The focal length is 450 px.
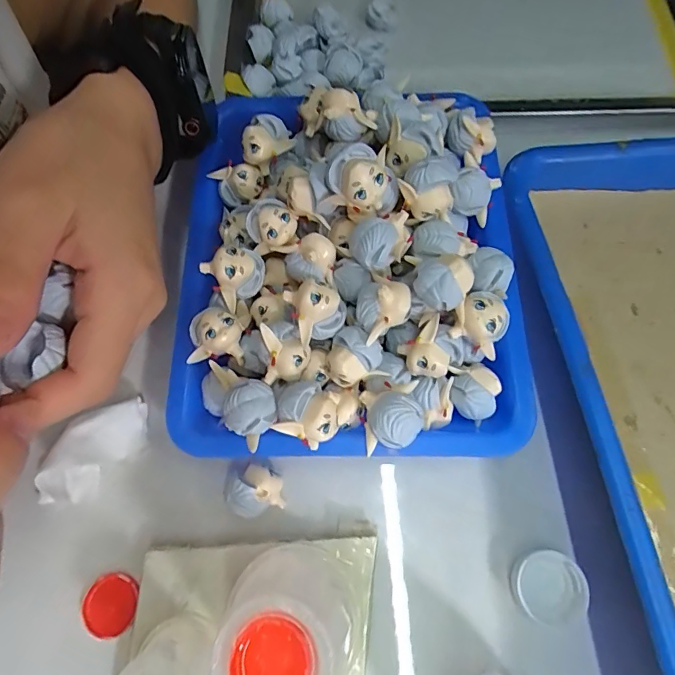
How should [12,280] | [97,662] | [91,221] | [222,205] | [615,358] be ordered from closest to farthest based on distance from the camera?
[12,280], [91,221], [97,662], [615,358], [222,205]

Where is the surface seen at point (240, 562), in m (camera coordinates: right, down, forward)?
(-0.044, 0.104, 0.206)

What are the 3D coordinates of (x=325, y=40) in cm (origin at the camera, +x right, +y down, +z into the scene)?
(-0.8, -19.6, 29.5)

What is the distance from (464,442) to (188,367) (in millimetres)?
137

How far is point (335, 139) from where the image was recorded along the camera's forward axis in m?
0.243

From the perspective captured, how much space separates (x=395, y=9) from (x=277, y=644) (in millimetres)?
370

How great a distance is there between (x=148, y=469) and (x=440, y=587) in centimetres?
15.4

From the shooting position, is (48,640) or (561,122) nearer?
(48,640)

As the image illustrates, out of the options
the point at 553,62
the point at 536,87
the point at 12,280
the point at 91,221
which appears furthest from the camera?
the point at 536,87

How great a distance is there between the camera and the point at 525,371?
219 millimetres

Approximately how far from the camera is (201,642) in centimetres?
19.5

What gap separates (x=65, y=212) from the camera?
14.6 centimetres

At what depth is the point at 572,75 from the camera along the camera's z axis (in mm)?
317

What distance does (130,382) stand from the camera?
0.798ft

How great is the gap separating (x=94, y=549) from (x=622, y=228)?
1.097ft

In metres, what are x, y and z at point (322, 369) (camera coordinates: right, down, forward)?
(-0.007, 0.016, 0.219)

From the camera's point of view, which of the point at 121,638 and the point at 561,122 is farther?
the point at 561,122

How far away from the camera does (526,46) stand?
0.260m

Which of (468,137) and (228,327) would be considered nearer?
(228,327)

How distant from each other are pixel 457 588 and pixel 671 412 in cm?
13.4

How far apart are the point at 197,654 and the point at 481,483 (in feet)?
0.487

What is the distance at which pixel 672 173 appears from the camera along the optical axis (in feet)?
0.888

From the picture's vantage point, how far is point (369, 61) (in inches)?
11.54
